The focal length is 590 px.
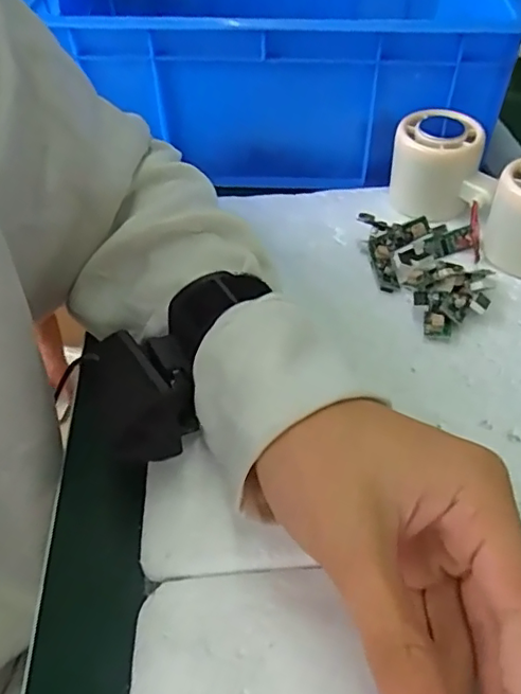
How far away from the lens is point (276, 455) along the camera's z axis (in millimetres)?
210

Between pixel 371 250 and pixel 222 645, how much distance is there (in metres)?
0.24

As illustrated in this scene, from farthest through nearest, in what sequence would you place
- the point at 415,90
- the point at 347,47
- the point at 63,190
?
the point at 415,90, the point at 347,47, the point at 63,190

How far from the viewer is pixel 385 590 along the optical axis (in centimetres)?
18.5

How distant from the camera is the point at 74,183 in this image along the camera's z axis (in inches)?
10.70

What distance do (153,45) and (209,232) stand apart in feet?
0.55

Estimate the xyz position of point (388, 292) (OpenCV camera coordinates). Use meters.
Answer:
(0.076, -0.033, 0.351)

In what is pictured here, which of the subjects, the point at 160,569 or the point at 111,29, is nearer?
the point at 160,569

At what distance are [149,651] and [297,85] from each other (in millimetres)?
337

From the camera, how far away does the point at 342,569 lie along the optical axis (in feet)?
0.63

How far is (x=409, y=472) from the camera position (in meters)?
0.20

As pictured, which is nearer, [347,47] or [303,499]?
[303,499]

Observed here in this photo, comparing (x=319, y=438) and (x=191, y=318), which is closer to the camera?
(x=319, y=438)

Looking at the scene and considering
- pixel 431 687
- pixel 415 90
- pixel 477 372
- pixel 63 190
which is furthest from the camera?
pixel 415 90

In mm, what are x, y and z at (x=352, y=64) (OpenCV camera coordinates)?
(59, -183, 373)

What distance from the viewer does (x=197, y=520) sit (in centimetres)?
26.1

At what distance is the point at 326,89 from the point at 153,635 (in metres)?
0.34

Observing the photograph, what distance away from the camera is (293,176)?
449mm

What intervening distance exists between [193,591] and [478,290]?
0.22 m

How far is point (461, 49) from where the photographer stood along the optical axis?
0.36 m

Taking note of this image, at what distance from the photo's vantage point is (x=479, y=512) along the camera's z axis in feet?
0.63

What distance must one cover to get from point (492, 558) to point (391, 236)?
232 mm

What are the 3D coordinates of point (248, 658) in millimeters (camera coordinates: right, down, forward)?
(-4, 113, 223)
